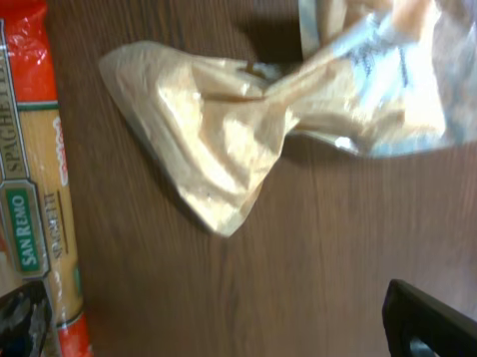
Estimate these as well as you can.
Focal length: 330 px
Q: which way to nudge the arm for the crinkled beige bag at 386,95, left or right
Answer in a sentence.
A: To grasp the crinkled beige bag at 386,95, the jaws have to slide right.
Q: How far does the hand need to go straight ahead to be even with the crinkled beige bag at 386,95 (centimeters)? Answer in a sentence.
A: The crinkled beige bag at 386,95 lies ahead of the gripper tips, along the gripper axis, by 9.8 cm.
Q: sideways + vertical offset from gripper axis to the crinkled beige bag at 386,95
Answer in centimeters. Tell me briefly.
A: It's 8.6 cm right and 4.1 cm up.
